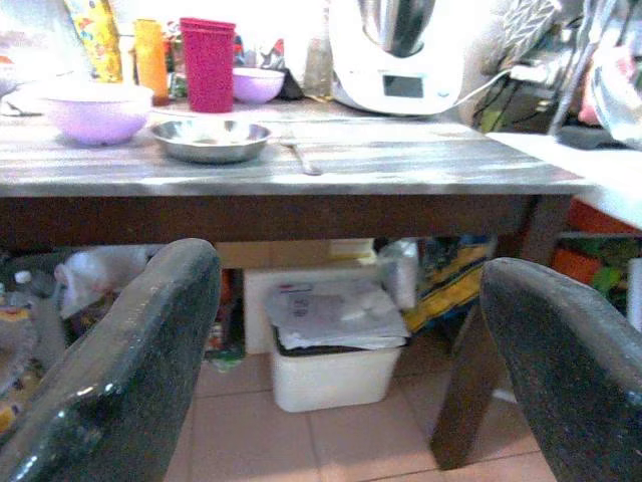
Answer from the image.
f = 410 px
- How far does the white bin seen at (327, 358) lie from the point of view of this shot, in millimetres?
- Approx. 936 millimetres.
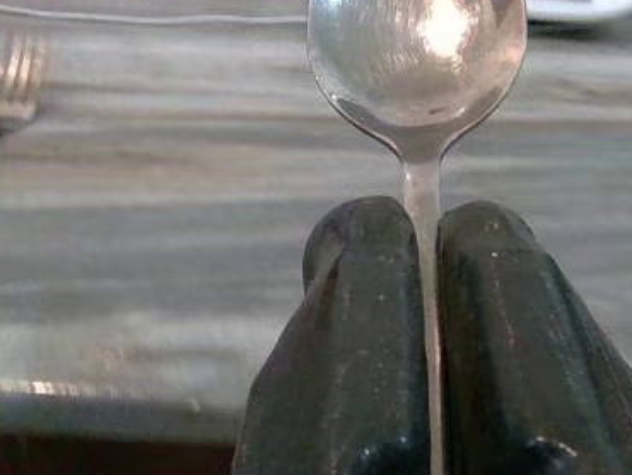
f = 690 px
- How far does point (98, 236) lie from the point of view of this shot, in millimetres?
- Approx. 258 millimetres.
